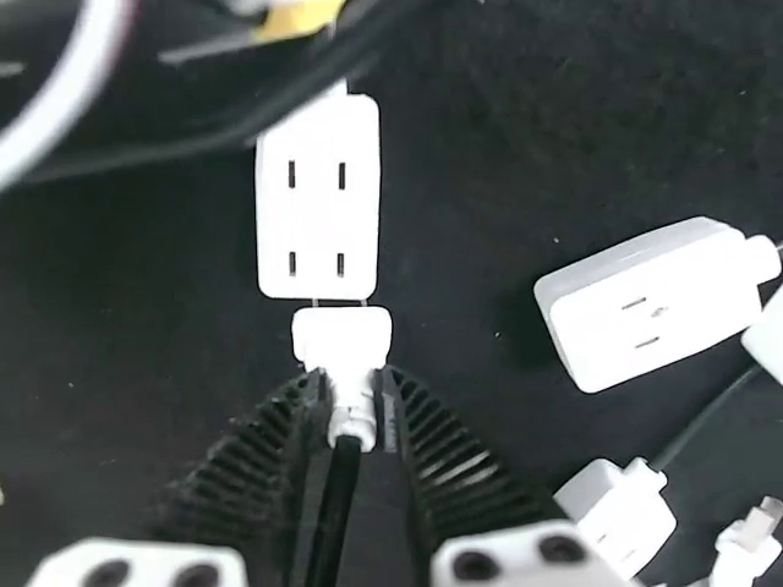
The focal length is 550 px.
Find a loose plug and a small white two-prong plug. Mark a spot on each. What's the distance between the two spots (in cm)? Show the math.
Loose plug: at (618, 508), depth: about 17.6 cm
Small white two-prong plug: at (343, 344), depth: about 13.2 cm
Offset across the image: about 10.1 cm
Depth offset = 17.6 - 13.2 = 4.4 cm
Distance = sqrt(offset across the image^2 + depth offset^2) = sqrt(10.1^2 + 4.4^2) = 11.0 cm
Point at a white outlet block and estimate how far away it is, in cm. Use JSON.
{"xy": [316, 202], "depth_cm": 13.4}
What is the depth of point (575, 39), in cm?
12.8
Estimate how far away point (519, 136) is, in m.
0.14
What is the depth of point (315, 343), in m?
0.13
